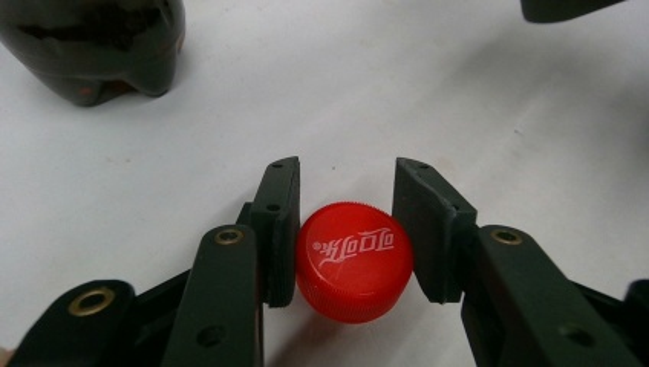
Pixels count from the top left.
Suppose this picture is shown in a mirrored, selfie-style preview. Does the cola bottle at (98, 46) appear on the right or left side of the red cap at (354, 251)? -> right
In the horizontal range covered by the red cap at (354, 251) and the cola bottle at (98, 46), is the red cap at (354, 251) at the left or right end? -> right
